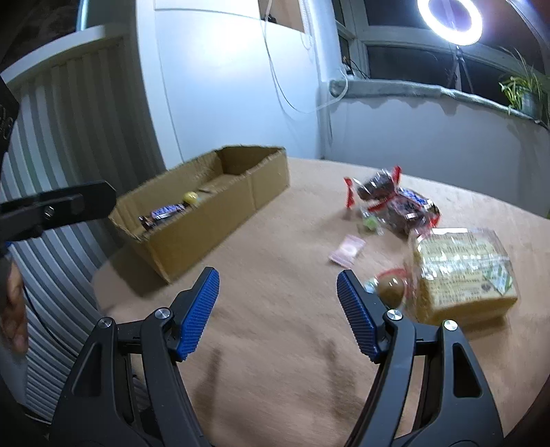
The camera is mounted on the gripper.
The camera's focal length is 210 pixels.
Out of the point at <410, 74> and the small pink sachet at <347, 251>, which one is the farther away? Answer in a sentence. Between the point at <410, 74> and the small pink sachet at <347, 251>, the more distant from the lens is the point at <410, 74>.
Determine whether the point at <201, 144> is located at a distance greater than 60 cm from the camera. No.
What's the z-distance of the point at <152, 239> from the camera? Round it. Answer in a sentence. The camera sees the point at <152, 239> at a depth of 17 cm.
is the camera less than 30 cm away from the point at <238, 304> Yes.
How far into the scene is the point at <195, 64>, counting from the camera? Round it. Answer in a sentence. Seen from the camera, the point at <195, 64> lies at a depth of 31 cm.
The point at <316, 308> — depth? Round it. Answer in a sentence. The range from the camera to the point at <316, 308> is 16 cm.
